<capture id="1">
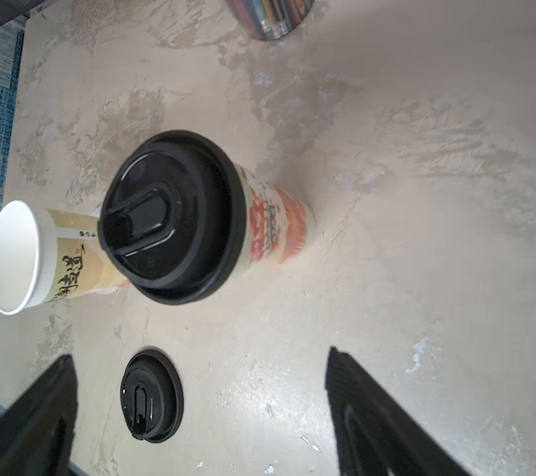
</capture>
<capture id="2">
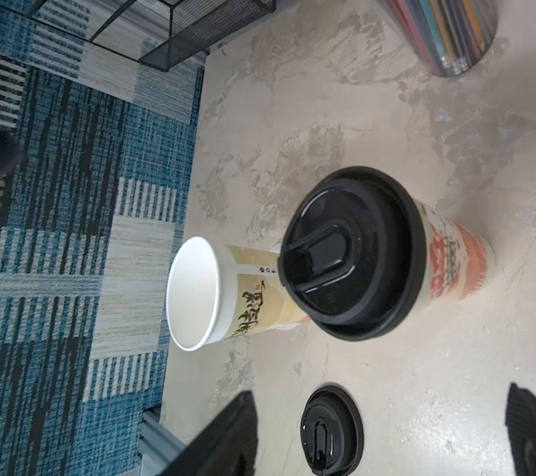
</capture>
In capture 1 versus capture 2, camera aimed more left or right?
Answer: right
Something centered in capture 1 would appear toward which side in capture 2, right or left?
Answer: right
